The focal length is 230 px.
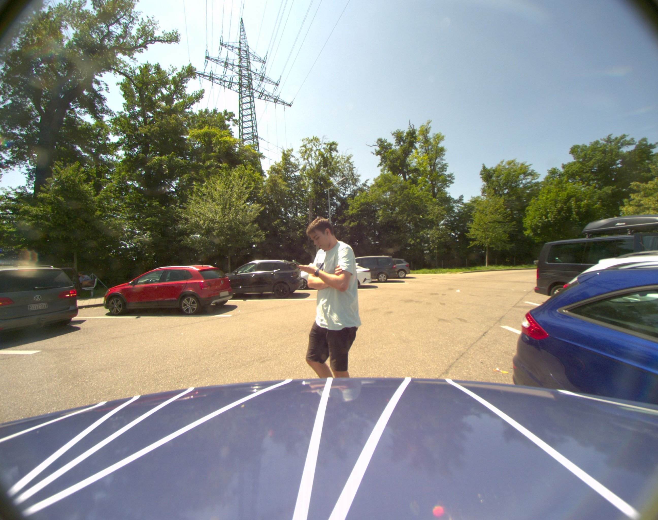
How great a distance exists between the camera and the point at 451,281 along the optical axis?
49.7 feet

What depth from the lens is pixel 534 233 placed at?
84.6 ft

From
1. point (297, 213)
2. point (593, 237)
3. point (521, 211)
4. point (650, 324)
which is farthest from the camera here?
point (521, 211)

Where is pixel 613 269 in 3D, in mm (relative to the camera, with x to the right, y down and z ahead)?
(4261, 103, 3479)

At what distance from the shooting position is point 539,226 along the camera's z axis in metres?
25.0

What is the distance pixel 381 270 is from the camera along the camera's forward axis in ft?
47.9

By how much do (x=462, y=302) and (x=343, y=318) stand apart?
788cm

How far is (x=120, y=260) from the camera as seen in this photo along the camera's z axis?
18755mm

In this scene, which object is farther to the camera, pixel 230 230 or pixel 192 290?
pixel 230 230

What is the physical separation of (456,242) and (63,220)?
40.4 meters

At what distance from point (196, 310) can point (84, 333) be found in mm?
2491

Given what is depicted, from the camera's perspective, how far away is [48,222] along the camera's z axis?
11.6 meters

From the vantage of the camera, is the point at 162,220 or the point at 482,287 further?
the point at 162,220

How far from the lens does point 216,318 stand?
23.0 ft

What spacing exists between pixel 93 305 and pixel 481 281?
1991 centimetres

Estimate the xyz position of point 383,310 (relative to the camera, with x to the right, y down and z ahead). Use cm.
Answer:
(169, 152, 729)

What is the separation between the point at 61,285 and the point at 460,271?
25.2 metres

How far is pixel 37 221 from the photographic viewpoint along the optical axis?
11343 millimetres

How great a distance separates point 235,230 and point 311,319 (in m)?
15.8

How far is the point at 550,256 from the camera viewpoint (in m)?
6.86

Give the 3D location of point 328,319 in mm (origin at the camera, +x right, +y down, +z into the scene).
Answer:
(-17, 478, 1938)

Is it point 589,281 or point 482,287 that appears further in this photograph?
point 482,287

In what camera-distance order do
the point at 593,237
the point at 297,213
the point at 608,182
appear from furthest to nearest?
the point at 608,182 > the point at 297,213 > the point at 593,237
